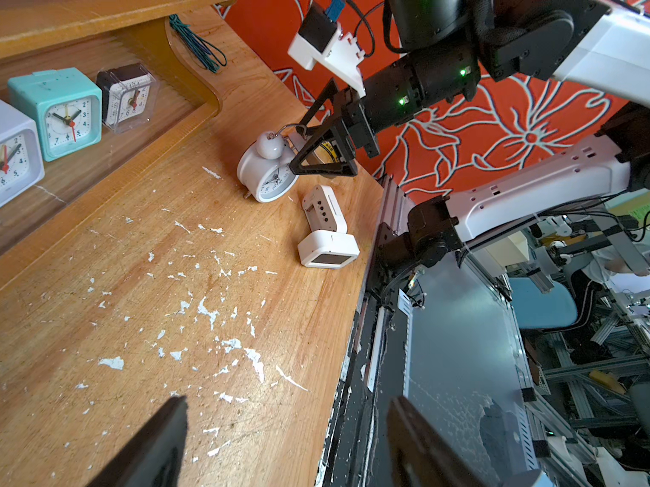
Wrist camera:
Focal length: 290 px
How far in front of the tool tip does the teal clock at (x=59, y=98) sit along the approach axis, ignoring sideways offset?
about 7.9 in

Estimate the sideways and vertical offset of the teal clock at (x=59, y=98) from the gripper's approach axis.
7.3 in to the left, then 3.3 in up

